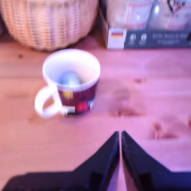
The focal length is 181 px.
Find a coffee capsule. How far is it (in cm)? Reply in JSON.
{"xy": [69, 78], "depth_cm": 30.8}
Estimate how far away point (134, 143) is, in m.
0.110
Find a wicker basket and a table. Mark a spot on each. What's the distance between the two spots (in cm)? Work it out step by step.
Wicker basket: at (47, 22), depth ~ 33.6 cm
Table: at (174, 91), depth ~ 36.9 cm
Gap in the image plane ~ 27.8 cm
Depth gap = 36.9 - 33.6 = 3.3 cm
Total distance = sqrt(gap in the image plane**2 + depth gap**2) = sqrt(27.8**2 + 3.3**2) = 28.0 cm
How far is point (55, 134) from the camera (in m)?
0.281
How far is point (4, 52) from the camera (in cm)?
38.4
